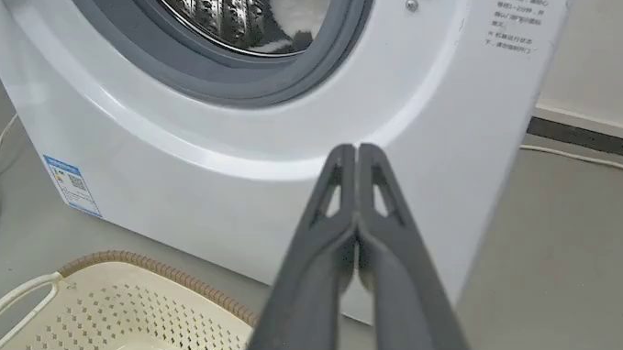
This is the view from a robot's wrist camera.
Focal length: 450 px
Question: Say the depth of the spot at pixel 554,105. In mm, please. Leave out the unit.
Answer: 846

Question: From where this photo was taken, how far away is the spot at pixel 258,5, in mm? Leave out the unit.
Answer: 689

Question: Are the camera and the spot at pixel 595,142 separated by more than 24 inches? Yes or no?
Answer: Yes.

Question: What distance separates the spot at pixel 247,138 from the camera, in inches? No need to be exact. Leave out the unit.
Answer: 19

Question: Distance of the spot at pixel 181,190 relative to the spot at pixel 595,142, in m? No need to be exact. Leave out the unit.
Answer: 0.77

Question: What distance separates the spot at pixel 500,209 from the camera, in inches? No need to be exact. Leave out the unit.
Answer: 30

